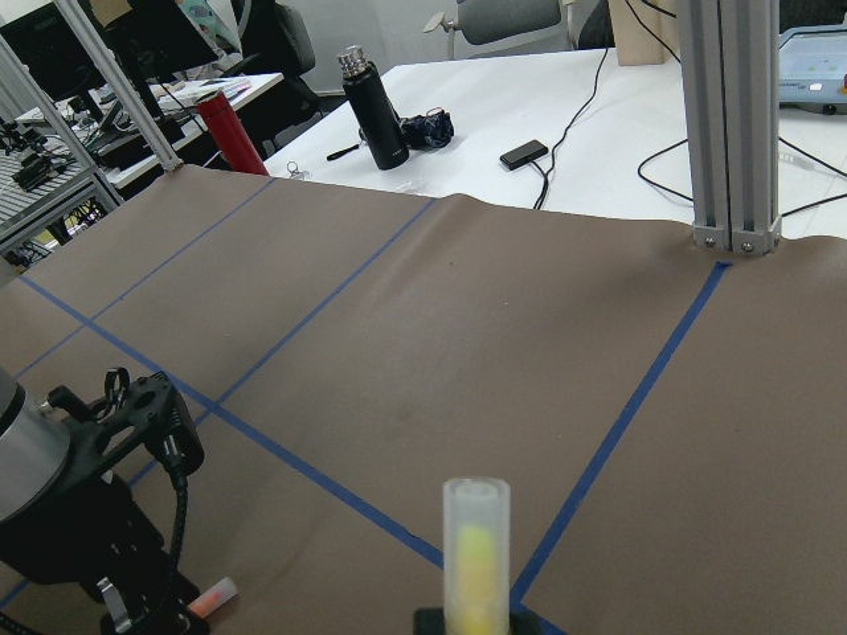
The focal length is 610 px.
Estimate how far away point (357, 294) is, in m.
0.729
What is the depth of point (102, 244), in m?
1.176
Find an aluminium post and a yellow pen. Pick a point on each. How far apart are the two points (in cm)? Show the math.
Aluminium post: at (728, 119), depth ≈ 47.6 cm
Yellow pen: at (475, 557), depth ≈ 14.4 cm
Difference across the image ≈ 30.9 cm
Depth difference = 47.6 - 14.4 = 33.2 cm
Straight-line distance = sqrt(difference across the image^2 + depth difference^2) = sqrt(30.9^2 + 33.2^2) = 45.4 cm
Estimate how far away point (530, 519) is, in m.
0.436
